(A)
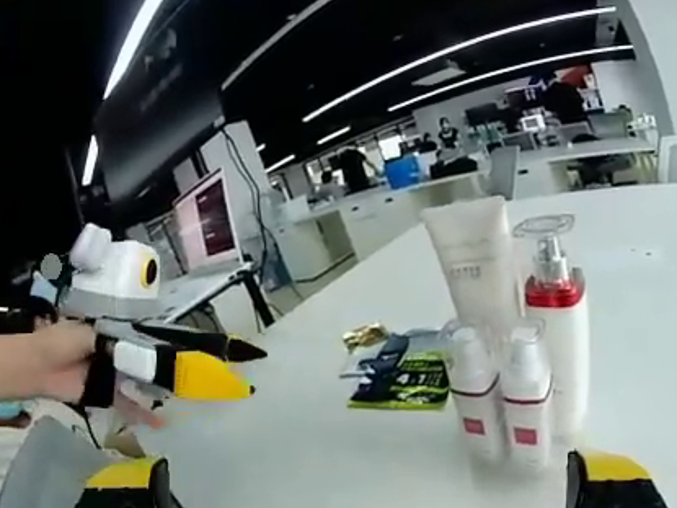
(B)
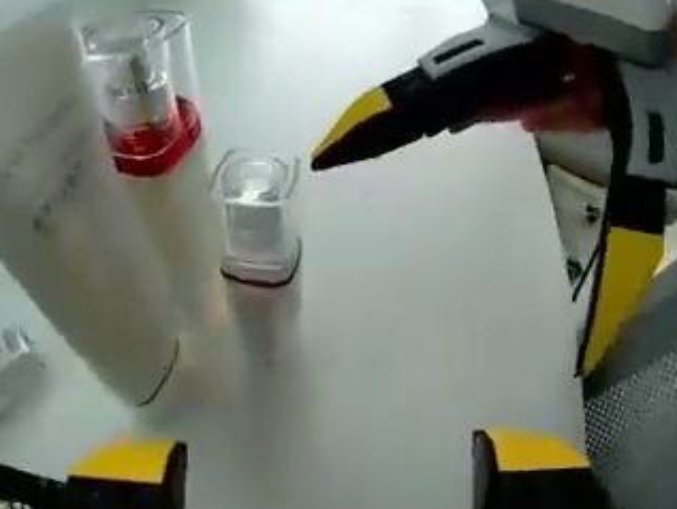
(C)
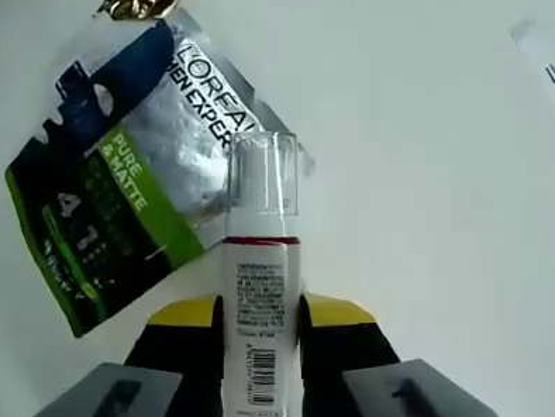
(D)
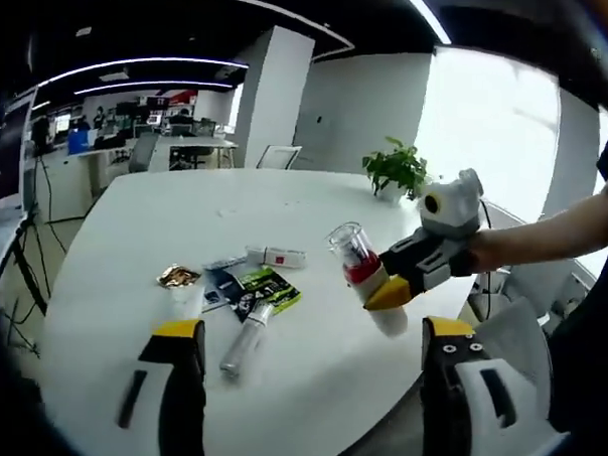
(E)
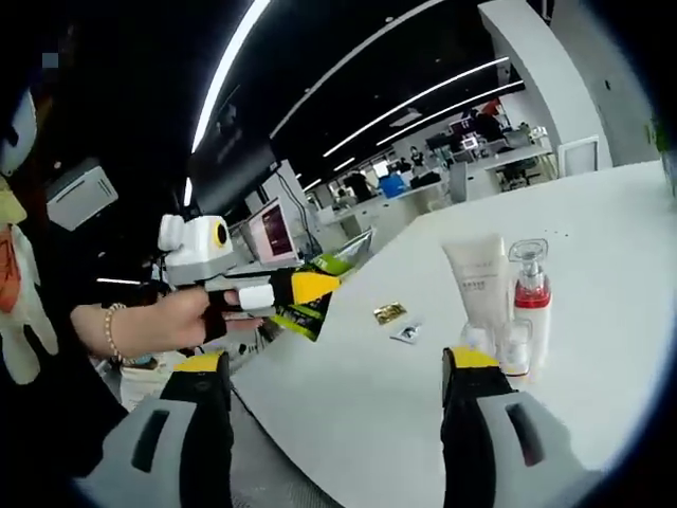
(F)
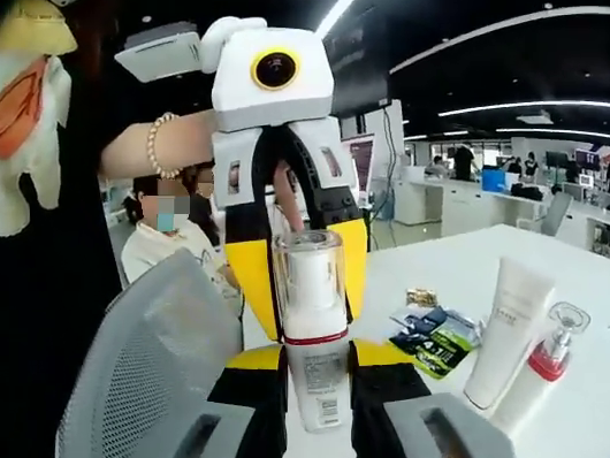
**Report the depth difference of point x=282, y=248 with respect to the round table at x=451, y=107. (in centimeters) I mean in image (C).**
-3 centimeters.

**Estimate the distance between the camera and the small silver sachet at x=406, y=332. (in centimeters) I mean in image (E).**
38 centimeters.

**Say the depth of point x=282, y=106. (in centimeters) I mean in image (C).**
14 centimeters.

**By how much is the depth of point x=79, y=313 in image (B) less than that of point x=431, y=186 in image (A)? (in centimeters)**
270 centimeters.

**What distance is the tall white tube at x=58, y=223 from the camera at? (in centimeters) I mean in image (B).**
10 centimeters.

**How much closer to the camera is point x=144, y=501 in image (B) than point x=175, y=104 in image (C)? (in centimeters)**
6 centimeters.

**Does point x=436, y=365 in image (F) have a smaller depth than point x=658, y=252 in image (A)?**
Yes.

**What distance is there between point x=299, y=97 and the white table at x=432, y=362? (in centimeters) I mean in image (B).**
29 centimeters.

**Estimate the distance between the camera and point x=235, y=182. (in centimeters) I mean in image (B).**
15 centimeters.

